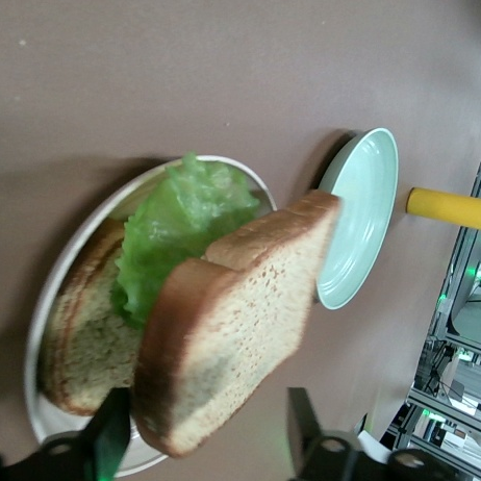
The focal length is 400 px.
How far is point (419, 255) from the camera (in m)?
0.896
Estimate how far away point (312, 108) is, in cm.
33.9
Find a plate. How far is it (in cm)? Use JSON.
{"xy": [361, 175], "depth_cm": 45.1}
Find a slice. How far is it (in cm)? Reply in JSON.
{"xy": [229, 313], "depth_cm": 15.6}
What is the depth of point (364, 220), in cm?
49.8
